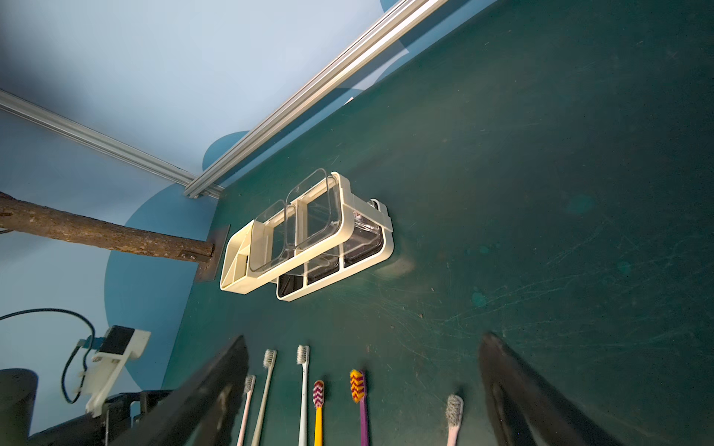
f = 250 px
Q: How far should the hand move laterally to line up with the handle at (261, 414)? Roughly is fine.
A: The horizontal offset in the image from the tool tip to the handle at (261, 414) is 0.14 meters left.
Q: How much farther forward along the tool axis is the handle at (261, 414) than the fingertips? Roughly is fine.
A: The along-axis distance from the fingertips to the handle at (261, 414) works out to 0.14 meters.
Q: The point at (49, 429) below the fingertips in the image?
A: Yes.
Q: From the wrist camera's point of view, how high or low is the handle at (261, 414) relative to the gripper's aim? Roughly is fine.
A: In the wrist camera image, the vertical offset of the handle at (261, 414) from the gripper's pointing line is 0.33 meters down.
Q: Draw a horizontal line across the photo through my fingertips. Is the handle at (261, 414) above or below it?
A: In the photo, the handle at (261, 414) is below the fingertips.
